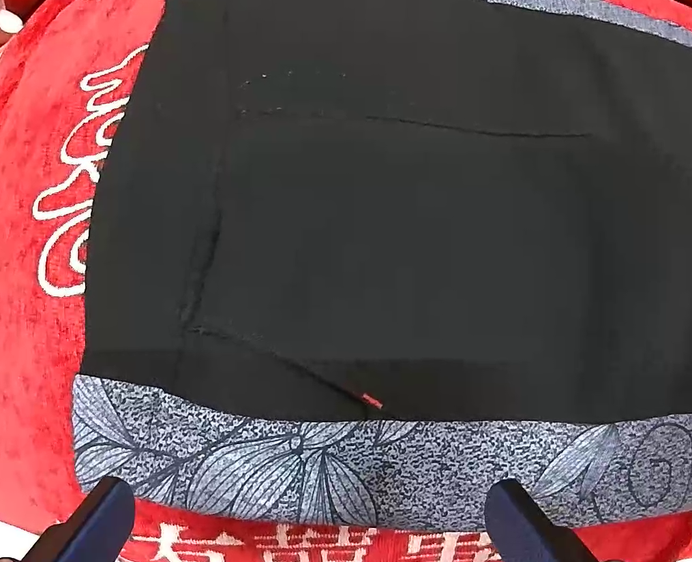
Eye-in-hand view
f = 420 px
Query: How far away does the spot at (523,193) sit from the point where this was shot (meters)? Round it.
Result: approx. 0.18 meters
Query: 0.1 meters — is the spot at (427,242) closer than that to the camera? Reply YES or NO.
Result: NO
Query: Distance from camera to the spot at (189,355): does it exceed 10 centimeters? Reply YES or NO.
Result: YES
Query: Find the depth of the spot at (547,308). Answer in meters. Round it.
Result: approx. 0.17 meters
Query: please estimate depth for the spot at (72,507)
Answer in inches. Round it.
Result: approx. 7 inches
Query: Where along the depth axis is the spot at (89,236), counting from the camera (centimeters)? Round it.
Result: approx. 18 centimeters
